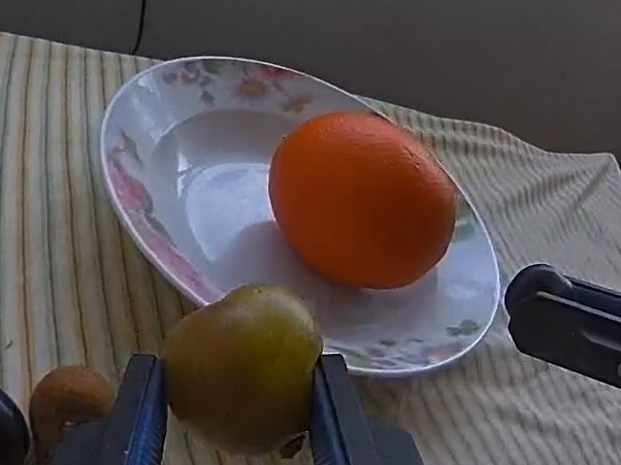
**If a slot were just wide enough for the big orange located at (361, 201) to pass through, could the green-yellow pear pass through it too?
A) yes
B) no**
A)

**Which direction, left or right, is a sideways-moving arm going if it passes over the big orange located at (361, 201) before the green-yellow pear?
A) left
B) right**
A)

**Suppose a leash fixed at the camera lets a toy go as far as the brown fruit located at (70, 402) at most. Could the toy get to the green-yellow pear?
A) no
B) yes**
B)

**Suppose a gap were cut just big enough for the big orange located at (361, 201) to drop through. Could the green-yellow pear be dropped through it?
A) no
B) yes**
B)

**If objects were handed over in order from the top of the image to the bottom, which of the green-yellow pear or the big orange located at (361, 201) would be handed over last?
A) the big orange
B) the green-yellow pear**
B)

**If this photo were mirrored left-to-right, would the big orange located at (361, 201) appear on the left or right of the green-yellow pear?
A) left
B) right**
A)

